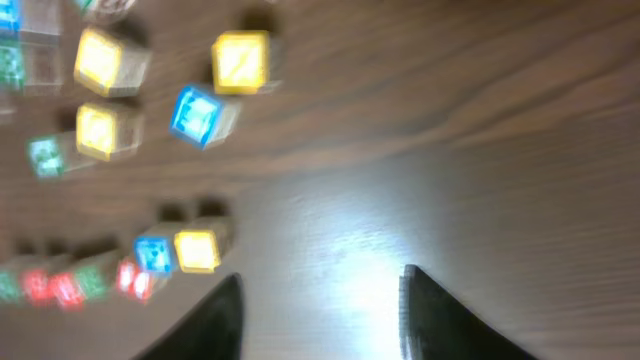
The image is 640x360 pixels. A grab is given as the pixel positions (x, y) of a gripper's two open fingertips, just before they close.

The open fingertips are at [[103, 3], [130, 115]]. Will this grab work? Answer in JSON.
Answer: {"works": false, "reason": "blocked"}

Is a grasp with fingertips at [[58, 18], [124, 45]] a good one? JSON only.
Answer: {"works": false, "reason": "finger_hits_object"}

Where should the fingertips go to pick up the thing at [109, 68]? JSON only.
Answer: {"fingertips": [[87, 25], [168, 72]]}

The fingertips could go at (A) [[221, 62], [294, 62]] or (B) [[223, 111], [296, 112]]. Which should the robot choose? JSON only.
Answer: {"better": "A", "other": "misses"}

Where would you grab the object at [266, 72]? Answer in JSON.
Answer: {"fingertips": [[218, 20], [292, 108]]}

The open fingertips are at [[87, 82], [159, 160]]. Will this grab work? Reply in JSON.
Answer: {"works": true}

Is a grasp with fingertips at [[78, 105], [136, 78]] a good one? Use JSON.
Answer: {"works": false, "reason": "slips"}

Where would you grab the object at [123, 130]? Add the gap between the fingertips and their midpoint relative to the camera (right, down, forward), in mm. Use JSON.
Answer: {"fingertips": [[107, 93], [134, 155]], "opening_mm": 51, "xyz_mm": [-156, -42, 258]}

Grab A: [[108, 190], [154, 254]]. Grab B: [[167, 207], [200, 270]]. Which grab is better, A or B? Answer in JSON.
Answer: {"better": "B", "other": "finger_hits_object"}

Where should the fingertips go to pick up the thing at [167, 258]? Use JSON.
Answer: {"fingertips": [[149, 202], [201, 275]]}

